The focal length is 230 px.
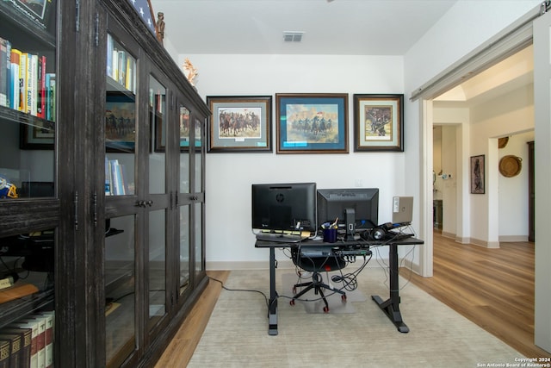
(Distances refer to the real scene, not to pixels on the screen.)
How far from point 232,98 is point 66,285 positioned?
9.51 ft

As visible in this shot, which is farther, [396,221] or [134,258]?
[396,221]

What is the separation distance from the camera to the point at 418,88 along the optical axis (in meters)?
3.08

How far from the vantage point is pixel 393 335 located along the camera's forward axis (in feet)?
6.03

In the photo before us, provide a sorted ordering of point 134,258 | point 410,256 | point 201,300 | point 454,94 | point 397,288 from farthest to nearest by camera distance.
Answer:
point 454,94
point 410,256
point 201,300
point 397,288
point 134,258

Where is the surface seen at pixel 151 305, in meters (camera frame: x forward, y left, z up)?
(1.62, 0.88, -0.87)

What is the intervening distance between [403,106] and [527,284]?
2714 mm

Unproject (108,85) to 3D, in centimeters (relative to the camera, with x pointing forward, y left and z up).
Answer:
(125, 92, 54)

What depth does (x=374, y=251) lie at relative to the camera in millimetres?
3402

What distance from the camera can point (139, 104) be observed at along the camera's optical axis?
1441mm

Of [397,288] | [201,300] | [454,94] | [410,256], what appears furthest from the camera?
[454,94]

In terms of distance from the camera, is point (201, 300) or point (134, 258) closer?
point (134, 258)

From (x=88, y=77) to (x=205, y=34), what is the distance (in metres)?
2.39

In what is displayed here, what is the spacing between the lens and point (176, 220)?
2.02 meters

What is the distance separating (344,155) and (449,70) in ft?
4.97

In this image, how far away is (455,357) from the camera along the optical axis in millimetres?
1602

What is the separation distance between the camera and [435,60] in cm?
283

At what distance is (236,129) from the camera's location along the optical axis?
3324 mm

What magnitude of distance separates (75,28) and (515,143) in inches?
298

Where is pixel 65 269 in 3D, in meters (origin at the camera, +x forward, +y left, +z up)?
(0.96, 0.89, -0.36)

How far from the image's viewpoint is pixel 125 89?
140cm

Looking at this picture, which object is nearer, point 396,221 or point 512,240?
point 396,221

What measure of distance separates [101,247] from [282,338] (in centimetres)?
149
